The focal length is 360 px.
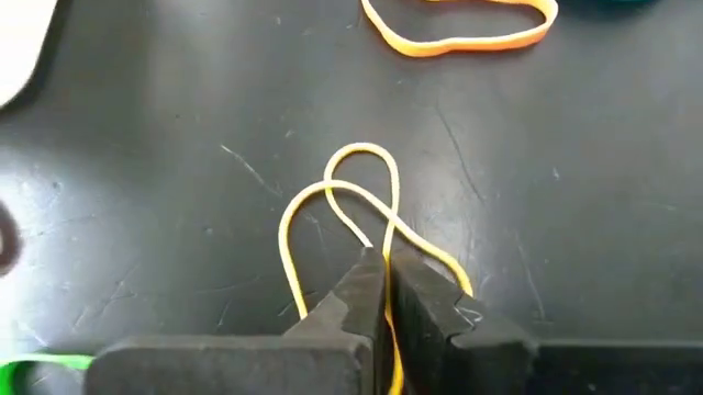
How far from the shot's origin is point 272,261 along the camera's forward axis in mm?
114

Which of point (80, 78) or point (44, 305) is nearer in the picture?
point (44, 305)

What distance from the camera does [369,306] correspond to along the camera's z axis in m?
0.07

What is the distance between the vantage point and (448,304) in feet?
0.23

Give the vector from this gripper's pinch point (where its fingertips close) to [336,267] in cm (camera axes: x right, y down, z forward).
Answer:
(-1.6, 0.2, 0.3)

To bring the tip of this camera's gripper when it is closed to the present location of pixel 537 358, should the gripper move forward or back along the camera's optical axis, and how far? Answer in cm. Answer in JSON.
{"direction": "back", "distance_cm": 7.6}

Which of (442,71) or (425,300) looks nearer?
(425,300)

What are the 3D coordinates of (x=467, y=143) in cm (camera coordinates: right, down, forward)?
(3.9, -2.0, 12.2)

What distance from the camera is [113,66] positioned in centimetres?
13.5

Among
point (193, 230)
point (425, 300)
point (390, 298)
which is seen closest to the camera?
point (425, 300)

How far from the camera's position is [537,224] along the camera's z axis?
0.11 m

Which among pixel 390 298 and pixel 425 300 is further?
pixel 390 298

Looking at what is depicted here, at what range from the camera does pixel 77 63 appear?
5.36 inches

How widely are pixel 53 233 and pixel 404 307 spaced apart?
0.12 m

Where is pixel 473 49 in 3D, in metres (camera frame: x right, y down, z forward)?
(0.044, -0.055, 0.130)

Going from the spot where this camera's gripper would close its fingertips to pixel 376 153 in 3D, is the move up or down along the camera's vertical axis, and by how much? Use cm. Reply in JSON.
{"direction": "up", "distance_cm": 3.5}

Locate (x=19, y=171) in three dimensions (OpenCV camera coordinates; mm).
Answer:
(-119, -10, 125)

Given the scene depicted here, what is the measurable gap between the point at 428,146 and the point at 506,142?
27mm

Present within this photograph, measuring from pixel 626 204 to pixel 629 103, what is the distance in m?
0.04

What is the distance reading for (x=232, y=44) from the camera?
0.445 ft

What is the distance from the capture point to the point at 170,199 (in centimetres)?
12.1

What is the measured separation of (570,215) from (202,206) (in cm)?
12.1

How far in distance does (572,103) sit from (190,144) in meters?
0.14

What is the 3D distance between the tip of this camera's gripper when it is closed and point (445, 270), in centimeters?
1.8

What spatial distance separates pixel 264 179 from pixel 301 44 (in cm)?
5.5

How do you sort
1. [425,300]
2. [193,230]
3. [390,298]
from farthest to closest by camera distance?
[193,230], [390,298], [425,300]

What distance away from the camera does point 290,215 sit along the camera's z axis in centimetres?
11.7
